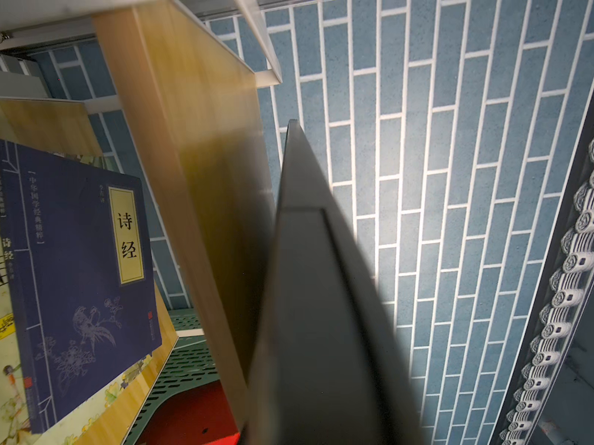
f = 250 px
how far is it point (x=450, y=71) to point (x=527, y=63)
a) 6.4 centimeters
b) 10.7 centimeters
b) 10.7 centimeters

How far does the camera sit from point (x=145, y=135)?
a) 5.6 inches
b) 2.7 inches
b) 2.7 inches

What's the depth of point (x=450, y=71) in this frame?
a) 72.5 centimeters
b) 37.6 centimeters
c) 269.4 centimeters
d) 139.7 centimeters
b) 37.6 centimeters

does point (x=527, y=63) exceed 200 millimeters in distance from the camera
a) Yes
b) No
a) Yes

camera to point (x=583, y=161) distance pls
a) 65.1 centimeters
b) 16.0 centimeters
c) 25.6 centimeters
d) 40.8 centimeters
d) 40.8 centimeters

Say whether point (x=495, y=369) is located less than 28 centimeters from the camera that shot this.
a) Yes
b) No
b) No

